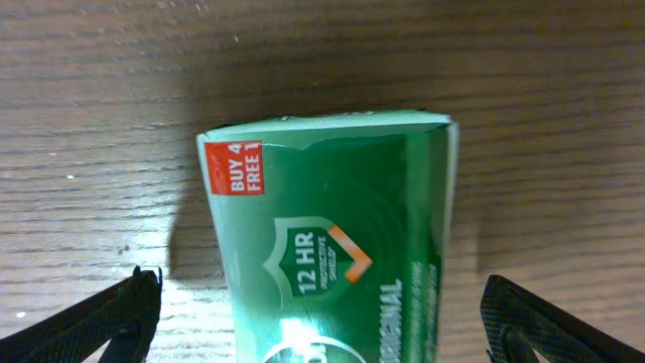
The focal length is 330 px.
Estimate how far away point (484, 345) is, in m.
0.11
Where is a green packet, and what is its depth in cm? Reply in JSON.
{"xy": [330, 185], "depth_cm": 6.7}
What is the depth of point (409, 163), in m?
0.07
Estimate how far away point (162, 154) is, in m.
0.09
